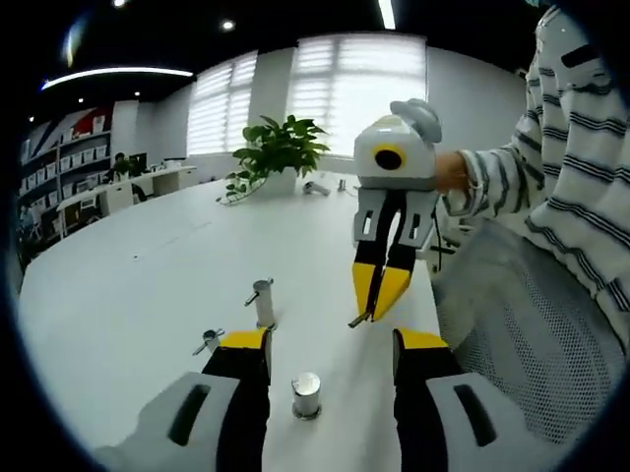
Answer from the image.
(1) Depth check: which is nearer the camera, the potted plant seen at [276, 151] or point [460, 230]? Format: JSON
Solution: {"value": "potted plant seen at [276, 151]"}
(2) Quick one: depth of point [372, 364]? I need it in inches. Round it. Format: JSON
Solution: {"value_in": 8}
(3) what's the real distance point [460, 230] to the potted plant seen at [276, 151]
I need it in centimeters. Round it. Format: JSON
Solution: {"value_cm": 161}
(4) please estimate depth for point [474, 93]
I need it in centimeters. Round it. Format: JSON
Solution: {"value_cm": 149}
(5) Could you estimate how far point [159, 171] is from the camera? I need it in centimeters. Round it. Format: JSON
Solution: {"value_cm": 232}
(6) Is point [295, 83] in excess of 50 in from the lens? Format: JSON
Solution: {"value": true}
